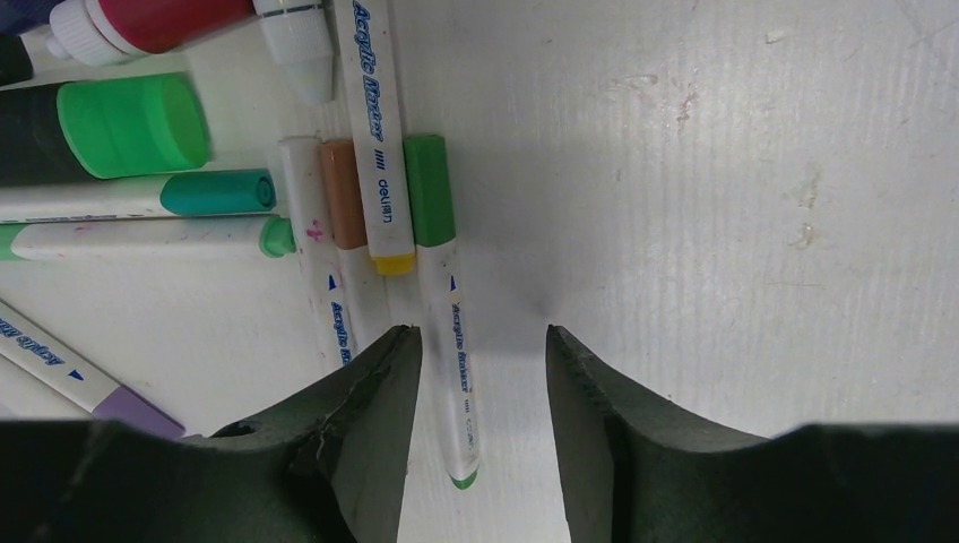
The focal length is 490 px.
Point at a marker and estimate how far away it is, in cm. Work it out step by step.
Location: (431, 200)
Edge pixels: (426, 314), (462, 310)
Span in the image = √((462 − 426)² + (314 − 310)²) = 36 px
Actual span ≈ 1.1 cm
Depth = focal length × actual span / span in the image = 490 × 1.1 / 36 = 15.0 cm
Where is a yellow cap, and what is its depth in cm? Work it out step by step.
Location: (390, 265)
Edge pixels: (376, 267), (413, 263)
Span in the image = √((413 − 376)² + (267 − 263)²) = 37 px
Actual span ≈ 1.1 cm
Depth = focal length × actual span / span in the image = 490 × 1.1 / 37 = 14.6 cm
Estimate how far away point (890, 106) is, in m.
0.126
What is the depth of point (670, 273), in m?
0.148
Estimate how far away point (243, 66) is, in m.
0.137
